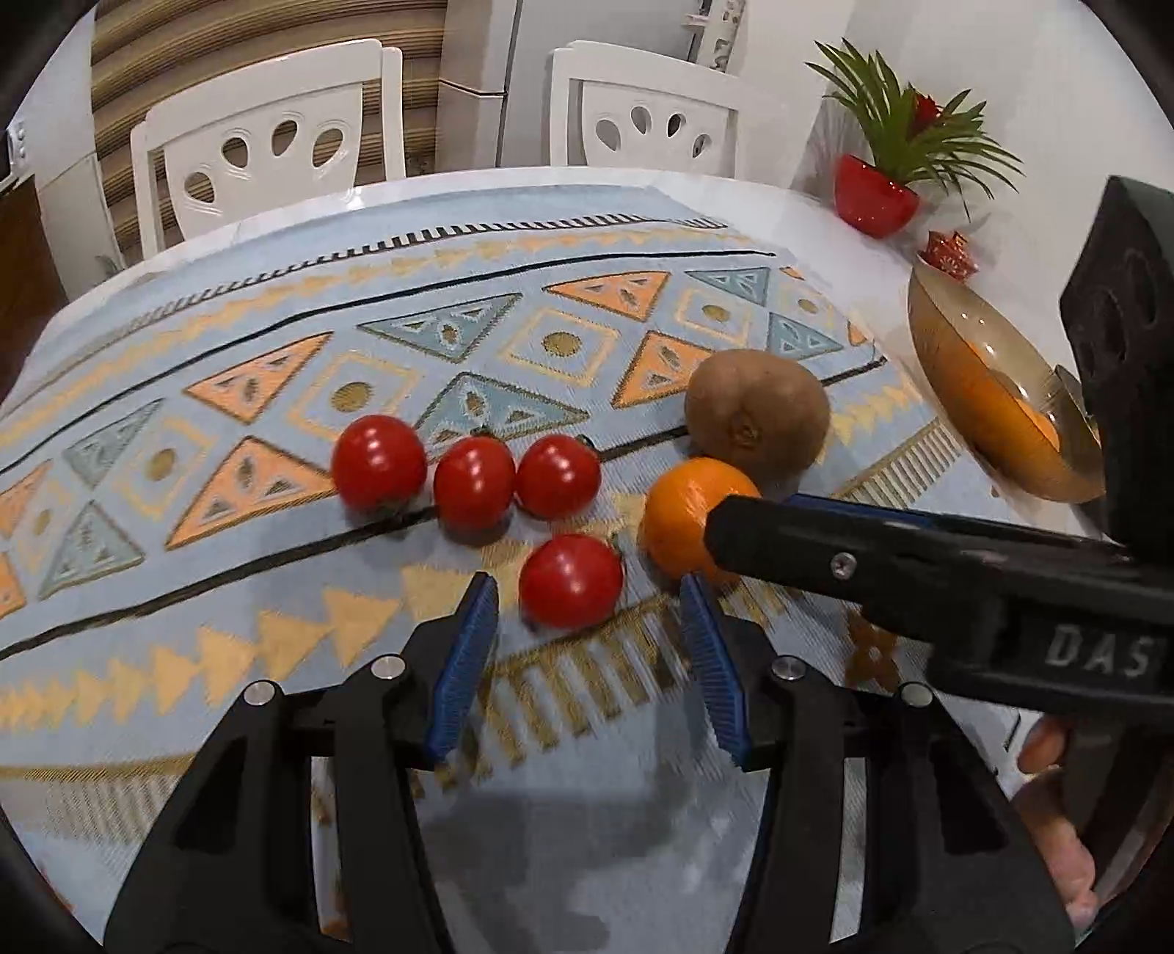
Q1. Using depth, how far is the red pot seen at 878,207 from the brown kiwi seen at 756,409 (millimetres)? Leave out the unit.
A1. 661

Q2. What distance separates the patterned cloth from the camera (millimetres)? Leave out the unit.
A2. 111

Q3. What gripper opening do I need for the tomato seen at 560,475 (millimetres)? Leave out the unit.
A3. 28

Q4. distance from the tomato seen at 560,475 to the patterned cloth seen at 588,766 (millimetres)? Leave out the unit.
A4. 92

